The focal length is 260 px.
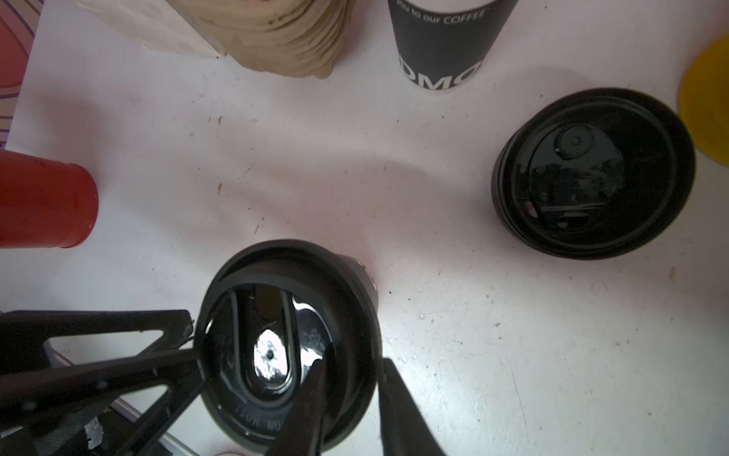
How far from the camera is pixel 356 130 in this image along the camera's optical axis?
0.741ft

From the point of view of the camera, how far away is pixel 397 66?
219mm

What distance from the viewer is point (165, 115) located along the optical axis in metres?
0.273

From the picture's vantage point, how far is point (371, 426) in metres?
0.214

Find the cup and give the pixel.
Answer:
[360, 282]

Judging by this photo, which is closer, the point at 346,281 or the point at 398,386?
the point at 398,386

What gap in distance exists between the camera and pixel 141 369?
100 mm

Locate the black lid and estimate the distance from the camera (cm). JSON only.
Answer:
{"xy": [272, 342], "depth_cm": 10.7}

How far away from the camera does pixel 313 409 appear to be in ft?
0.226

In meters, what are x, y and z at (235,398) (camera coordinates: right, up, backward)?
(-0.050, -0.068, -0.109)

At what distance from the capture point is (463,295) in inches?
7.94

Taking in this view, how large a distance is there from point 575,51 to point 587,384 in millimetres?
227

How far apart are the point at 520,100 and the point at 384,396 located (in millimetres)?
221

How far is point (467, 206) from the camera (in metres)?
0.203

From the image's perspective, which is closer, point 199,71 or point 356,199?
point 356,199

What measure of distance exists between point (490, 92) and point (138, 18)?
31.0 centimetres

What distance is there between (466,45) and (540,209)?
0.107 meters

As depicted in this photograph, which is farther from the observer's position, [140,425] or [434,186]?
[434,186]

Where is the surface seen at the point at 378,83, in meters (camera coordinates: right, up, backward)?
(0.023, 0.117, -0.223)
